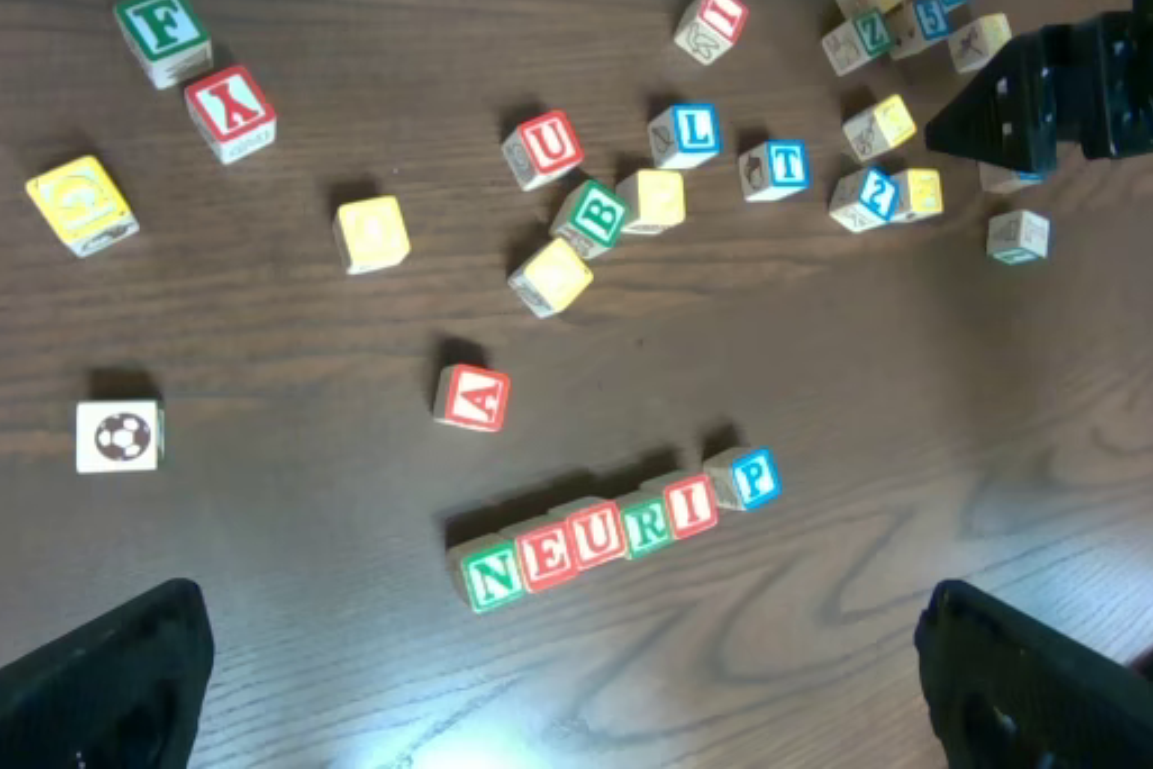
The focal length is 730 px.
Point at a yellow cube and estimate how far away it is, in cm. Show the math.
Pixel: (369, 230)
Edges: (362, 200), (379, 267)
Size in pixels = √((379 − 362)² + (267 − 200)²) = 69 px
Actual size ≈ 3.4 cm
Distance from the camera = focal length × actual size ÷ size in pixels = 730 × 3.4 ÷ 69 = 36.0 cm
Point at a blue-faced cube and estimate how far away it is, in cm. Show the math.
Pixel: (684, 136)
Edges: (650, 142), (719, 130)
Size in pixels = √((719 − 650)² + (142 − 130)²) = 70 px
Actual size ≈ 4.2 cm
Distance from the camera = focal length × actual size ÷ size in pixels = 730 × 4.2 ÷ 70 = 43.8 cm
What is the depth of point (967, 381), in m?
0.552
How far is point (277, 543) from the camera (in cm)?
36.5
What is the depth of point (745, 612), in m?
0.463
